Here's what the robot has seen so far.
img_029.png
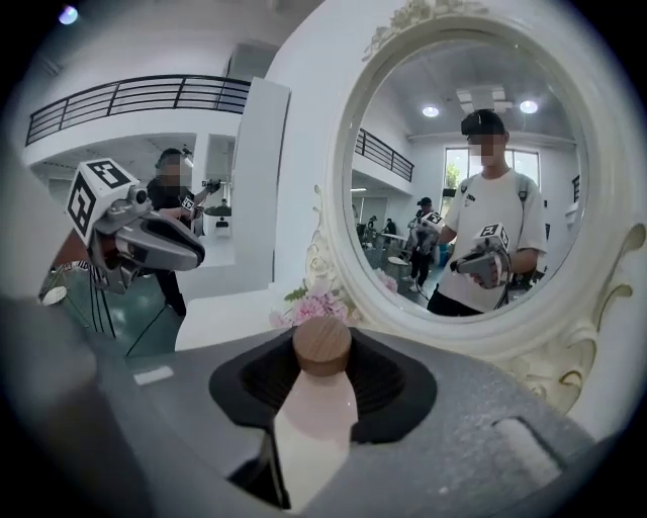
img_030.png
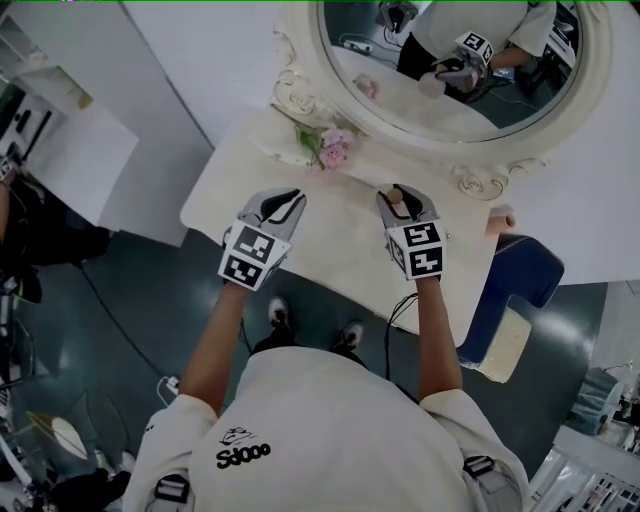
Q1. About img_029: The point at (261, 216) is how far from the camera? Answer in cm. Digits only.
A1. 85.9

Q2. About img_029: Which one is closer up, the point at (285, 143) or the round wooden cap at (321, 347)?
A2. round wooden cap at (321, 347)

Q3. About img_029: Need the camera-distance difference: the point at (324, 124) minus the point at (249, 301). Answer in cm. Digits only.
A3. -15.1

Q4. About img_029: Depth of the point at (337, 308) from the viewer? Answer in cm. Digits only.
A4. 29.5

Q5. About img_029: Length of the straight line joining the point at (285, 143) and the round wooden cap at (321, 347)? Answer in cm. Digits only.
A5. 95.9

